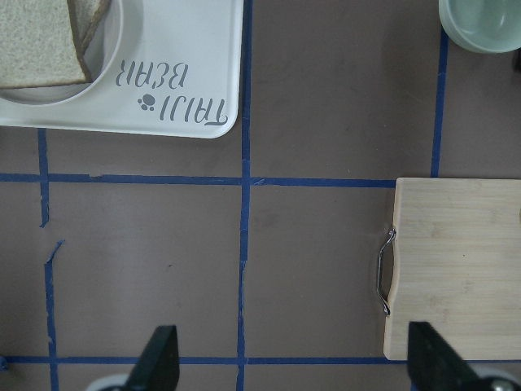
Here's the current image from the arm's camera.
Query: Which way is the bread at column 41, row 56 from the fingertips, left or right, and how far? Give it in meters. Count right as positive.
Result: -0.251
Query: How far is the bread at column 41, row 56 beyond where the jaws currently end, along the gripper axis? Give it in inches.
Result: 10.5
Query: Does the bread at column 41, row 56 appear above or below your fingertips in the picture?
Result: above
